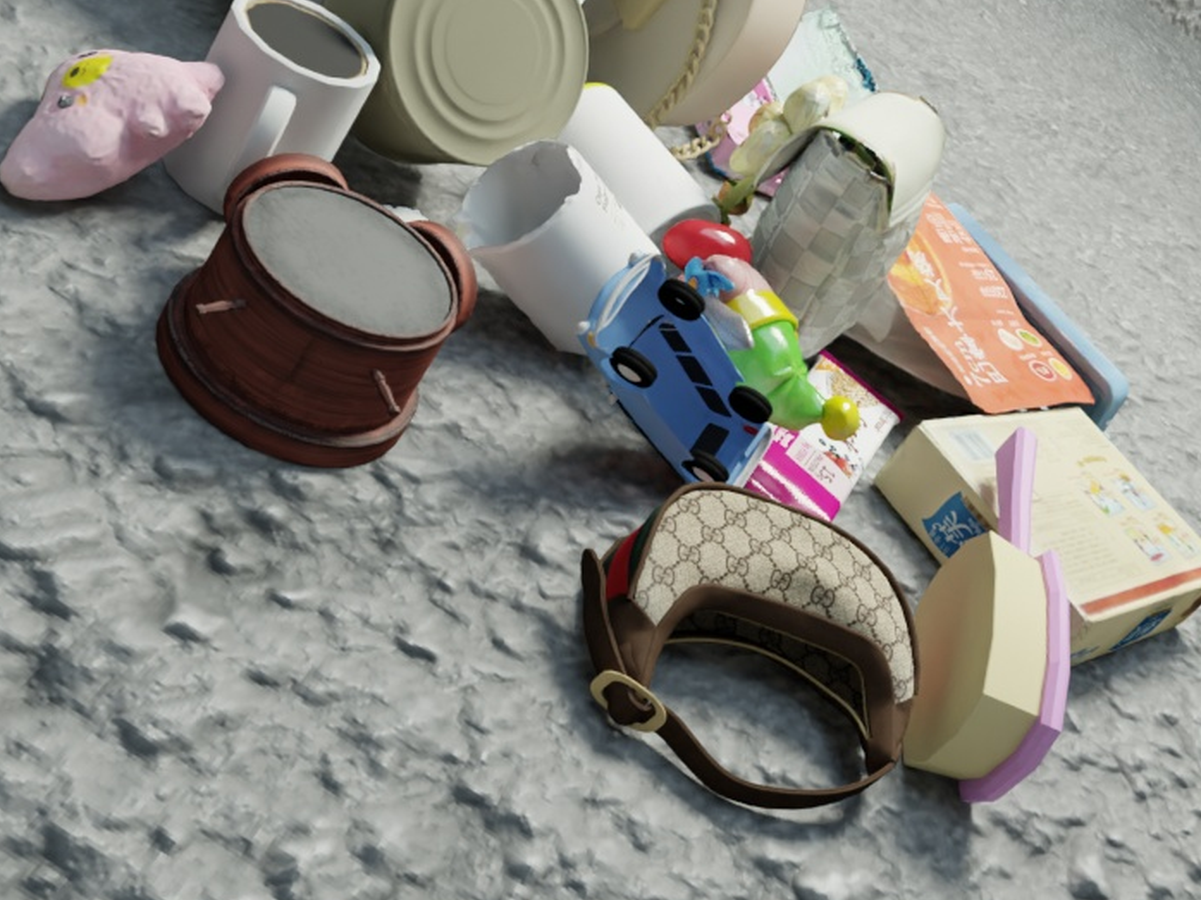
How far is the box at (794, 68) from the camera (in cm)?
124.6
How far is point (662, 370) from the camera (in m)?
0.756
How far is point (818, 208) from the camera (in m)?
0.902
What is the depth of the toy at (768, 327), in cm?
86.3
